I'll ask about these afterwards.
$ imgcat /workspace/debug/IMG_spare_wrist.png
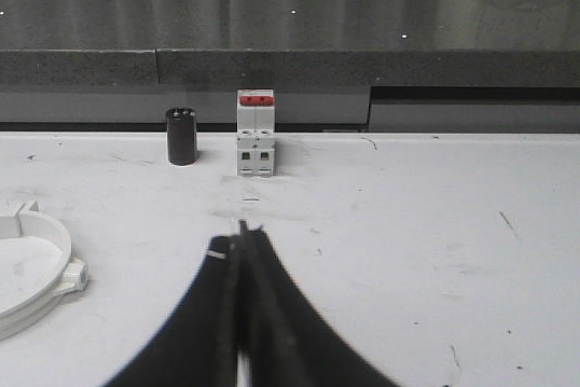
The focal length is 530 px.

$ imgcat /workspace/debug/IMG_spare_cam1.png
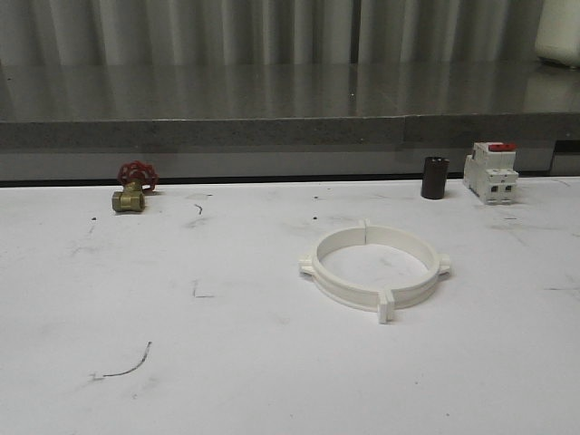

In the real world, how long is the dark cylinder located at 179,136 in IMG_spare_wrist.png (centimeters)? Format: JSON {"result_cm": 5.7}
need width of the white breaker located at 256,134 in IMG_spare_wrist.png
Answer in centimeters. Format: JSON {"result_cm": 3.4}
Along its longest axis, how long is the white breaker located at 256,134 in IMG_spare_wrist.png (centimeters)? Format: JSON {"result_cm": 8.0}
